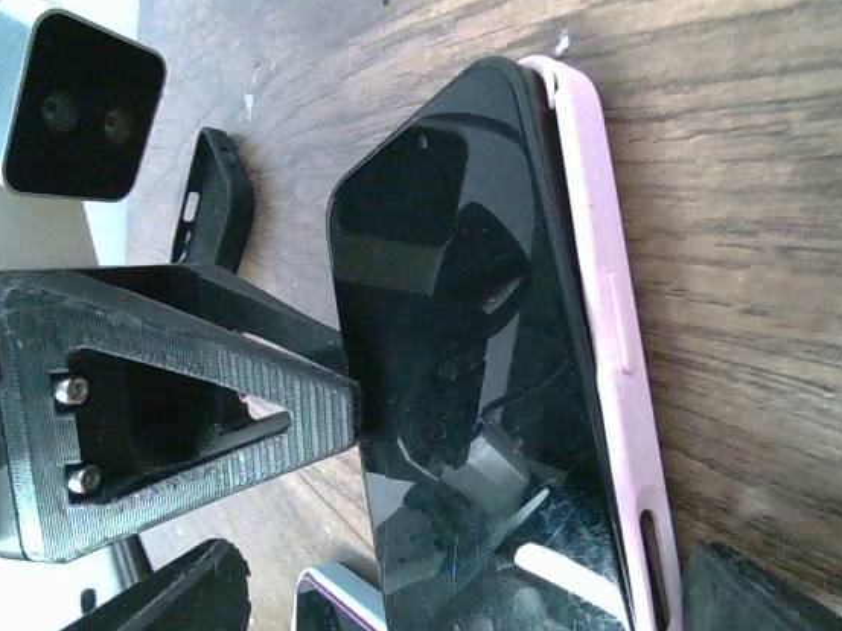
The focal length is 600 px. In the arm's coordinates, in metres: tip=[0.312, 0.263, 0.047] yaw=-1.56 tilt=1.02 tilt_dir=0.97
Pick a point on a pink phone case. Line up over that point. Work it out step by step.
Pink phone case: at (602, 255)
Where the gripper would land: (538, 561)
Gap right in the picture ~ 0.015 m
Gap up in the picture ~ 0.052 m
Picture right, in the arm's axes = (cos(yaw), sin(yaw)) = (cos(-1.56), sin(-1.56)) = (0.011, -1.000)
Picture up, in the arm's axes = (-sin(yaw), cos(yaw)) = (1.000, 0.011)
Move = gap right * picture right + gap up * picture up = 0.015 * (0.011, -1.000) + 0.052 * (1.000, 0.011) = (0.052, -0.014) m
Goal = tip + move = (0.312, 0.263) + (0.052, -0.014) = (0.364, 0.249) m
Distance to move = sqrt(0.052**2 + (-0.014)**2) = 0.054 m
Lined up before the move (within 0.02 m)? 0.054 >= 0.02, so no
